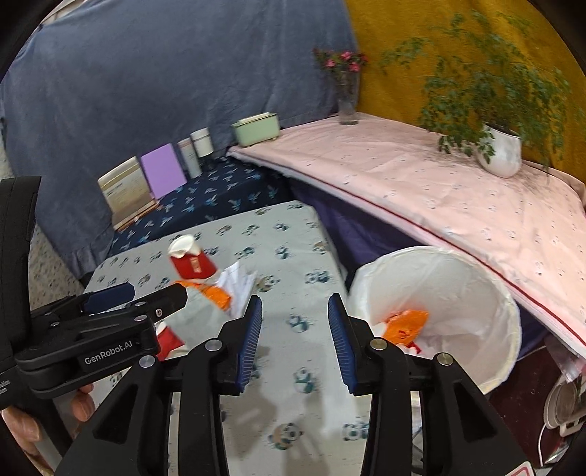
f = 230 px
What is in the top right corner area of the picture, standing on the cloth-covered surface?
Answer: It is a leafy green plant in a white pot.
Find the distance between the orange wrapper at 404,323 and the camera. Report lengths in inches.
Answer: 15.5 inches
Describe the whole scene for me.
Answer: A black gripper reaches over a table with a patterned pale cloth, where some crumpled, colourful items lie. To the right are a round white-lined container with some rubbish in it and a long surface draped in pale pink cloth. Plants stand at the back, in front of blue-grey and mustard-coloured fabric.
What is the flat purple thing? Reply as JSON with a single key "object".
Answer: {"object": "a flat rectangular panel or card standing upright"}
